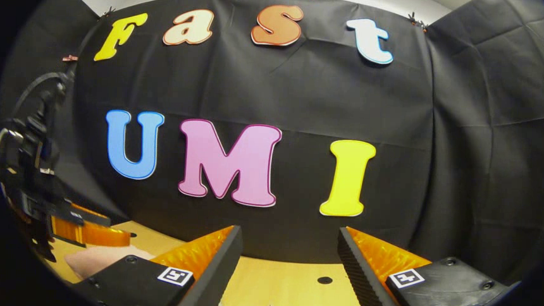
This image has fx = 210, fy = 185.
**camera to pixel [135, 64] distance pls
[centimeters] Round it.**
About 67 cm

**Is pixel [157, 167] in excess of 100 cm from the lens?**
No

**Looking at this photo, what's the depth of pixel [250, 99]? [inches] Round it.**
About 26 in

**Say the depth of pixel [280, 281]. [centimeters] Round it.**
About 59 cm

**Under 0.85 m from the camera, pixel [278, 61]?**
Yes

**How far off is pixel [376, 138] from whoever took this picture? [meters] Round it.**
About 0.64 m

